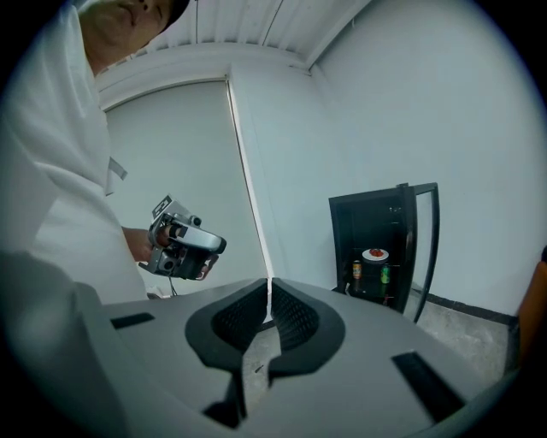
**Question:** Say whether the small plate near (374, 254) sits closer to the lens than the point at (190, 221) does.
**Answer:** no

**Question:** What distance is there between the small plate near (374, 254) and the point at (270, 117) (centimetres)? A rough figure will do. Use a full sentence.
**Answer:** The segment joining the small plate near (374, 254) and the point at (270, 117) has a length of 129 cm.

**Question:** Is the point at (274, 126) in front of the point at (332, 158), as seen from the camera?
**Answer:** yes

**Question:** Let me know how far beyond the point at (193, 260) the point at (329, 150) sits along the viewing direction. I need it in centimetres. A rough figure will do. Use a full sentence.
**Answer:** The extra depth of the point at (329, 150) over the point at (193, 260) is 92 cm.

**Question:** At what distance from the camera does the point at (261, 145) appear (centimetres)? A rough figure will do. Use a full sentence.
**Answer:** The z-distance from the camera to the point at (261, 145) is 93 cm.

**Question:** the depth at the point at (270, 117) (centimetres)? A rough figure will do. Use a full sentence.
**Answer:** The point at (270, 117) appears at a camera distance of 95 cm.

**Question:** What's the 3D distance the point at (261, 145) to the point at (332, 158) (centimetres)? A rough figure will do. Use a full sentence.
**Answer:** The distance separating the point at (261, 145) and the point at (332, 158) is roughly 71 cm.

